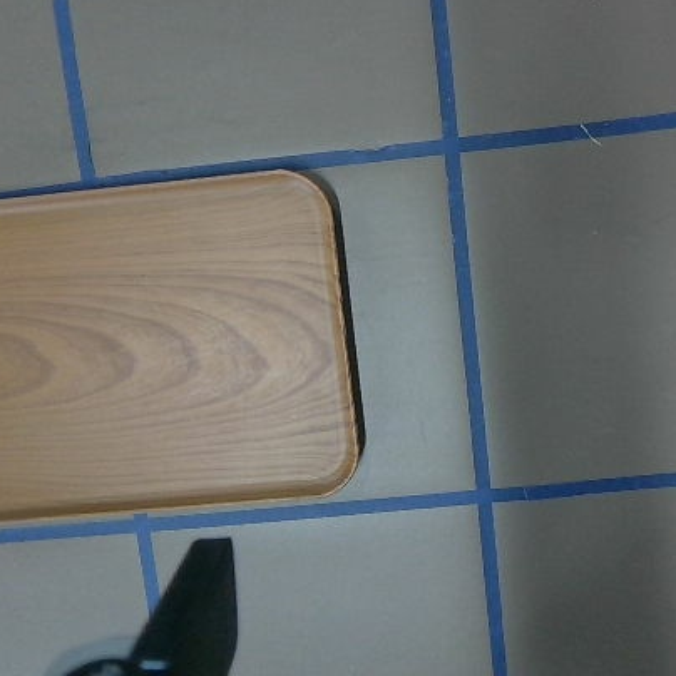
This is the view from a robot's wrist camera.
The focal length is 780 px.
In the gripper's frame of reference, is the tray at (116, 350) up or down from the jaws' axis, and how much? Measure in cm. down: 3.5 cm
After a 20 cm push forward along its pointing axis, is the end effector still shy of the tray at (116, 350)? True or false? true
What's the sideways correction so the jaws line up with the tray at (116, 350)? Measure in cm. left: 21.4 cm
